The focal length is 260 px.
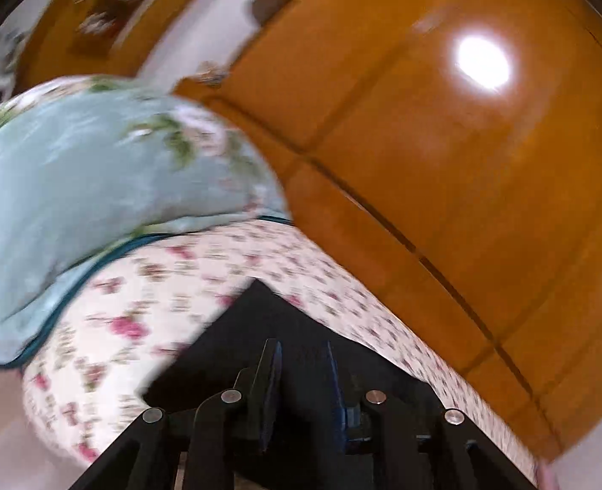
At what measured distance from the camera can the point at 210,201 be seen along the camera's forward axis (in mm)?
376

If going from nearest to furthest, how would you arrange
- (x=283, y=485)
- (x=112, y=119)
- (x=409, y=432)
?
(x=409, y=432)
(x=283, y=485)
(x=112, y=119)

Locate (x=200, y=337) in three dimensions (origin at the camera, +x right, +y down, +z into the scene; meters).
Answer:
(-0.086, 0.076, 0.199)

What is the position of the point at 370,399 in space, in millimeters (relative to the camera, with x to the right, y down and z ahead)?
(22, 48, 71)

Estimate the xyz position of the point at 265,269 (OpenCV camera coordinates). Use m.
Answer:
(-0.052, 0.034, 0.376)

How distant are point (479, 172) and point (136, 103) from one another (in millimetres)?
723

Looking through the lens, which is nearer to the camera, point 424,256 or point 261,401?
point 261,401

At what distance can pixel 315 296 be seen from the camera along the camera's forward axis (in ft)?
1.365

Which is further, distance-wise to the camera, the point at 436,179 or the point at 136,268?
the point at 436,179

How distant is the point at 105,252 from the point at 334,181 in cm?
54.9

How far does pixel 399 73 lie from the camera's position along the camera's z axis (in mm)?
551

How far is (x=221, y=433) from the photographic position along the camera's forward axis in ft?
0.177

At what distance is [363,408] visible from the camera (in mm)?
69

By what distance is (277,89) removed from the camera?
0.649m

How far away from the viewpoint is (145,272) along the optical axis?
215 mm

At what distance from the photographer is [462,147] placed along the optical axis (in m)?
0.540

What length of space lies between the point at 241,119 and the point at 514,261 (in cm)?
86.6

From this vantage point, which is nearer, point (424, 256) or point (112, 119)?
point (112, 119)

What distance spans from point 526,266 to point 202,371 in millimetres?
789

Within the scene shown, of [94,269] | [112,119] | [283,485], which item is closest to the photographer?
[283,485]

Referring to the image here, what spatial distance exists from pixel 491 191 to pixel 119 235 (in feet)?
2.475

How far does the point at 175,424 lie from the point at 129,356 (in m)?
0.126

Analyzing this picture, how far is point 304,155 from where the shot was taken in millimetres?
661
